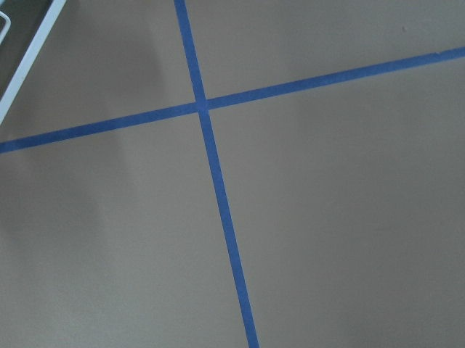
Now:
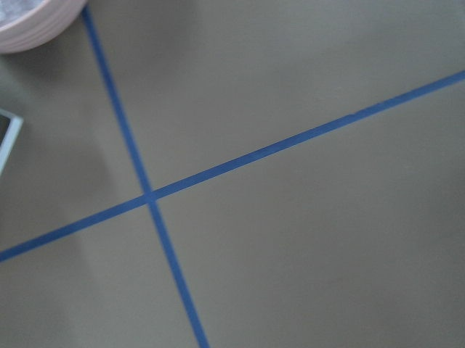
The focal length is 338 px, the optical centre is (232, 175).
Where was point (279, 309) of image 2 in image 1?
[423, 241]
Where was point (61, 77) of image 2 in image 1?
out of view
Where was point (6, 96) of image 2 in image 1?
out of view
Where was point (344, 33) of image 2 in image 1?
out of view
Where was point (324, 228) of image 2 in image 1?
out of view
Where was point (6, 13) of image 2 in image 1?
out of view
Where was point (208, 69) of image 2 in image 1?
out of view
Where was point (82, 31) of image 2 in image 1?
out of view
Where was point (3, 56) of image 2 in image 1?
out of view
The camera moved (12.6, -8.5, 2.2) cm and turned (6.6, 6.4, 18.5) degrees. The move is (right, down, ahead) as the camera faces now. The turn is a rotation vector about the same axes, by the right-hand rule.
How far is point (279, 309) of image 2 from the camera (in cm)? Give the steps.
In image 1: (423, 241)
Lens distortion: small
Without the rotation = (423, 241) rotated by (-6.6, -6.4, -18.5) degrees = (396, 220)
Parallax in x = 396 − 279 = 117 px
Pixels from centre = 396 − 232 = 164 px
Depth = (focal length × move right − pixels from centre × move ahead) ÷ parallax = (338 × 12.6 − 164 × 2.2) ÷ 117 = (4258.8 − 360.8) ÷ 117 = 3898 ÷ 117 = 33.3 cm
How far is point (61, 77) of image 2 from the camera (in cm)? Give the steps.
In image 1: out of view, so can't triangulate
Depth ≈ 33.1 cm
